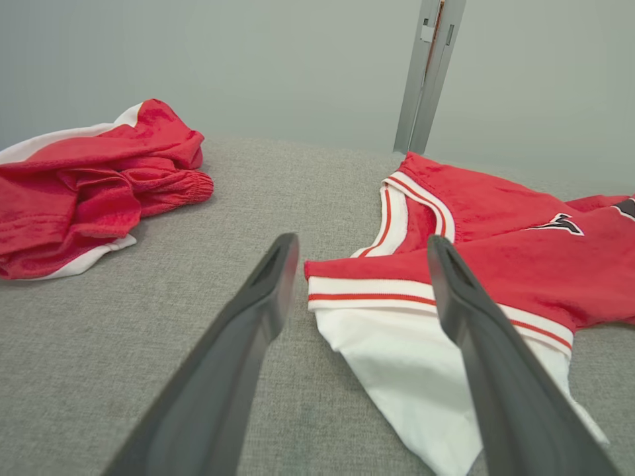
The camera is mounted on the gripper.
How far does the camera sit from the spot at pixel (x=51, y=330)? 19.0 centimetres from the camera.
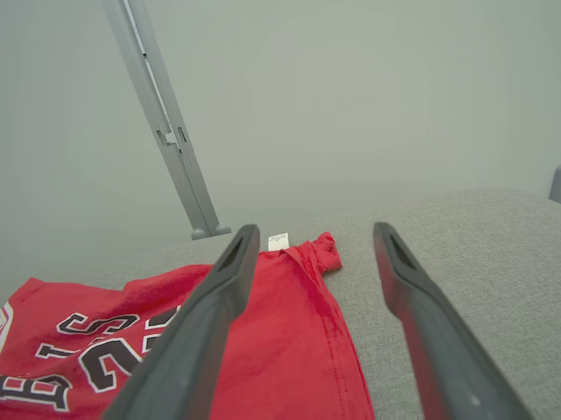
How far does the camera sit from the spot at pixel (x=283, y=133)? 67.3 centimetres from the camera.
